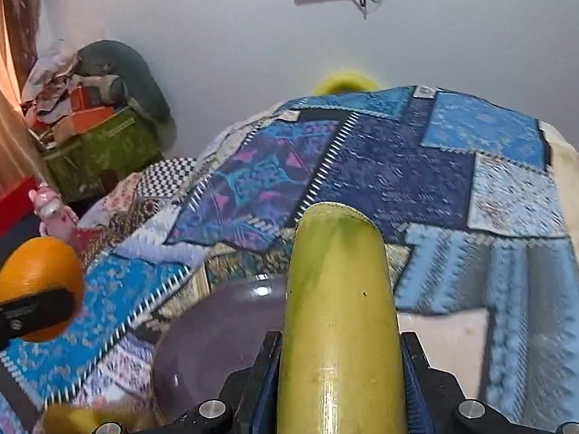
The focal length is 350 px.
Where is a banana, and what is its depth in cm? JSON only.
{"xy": [342, 382], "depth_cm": 8.8}
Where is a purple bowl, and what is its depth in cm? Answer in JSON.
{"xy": [211, 336], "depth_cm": 30.3}
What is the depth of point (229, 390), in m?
0.087
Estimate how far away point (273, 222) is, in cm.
45.1
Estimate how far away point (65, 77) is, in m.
1.214
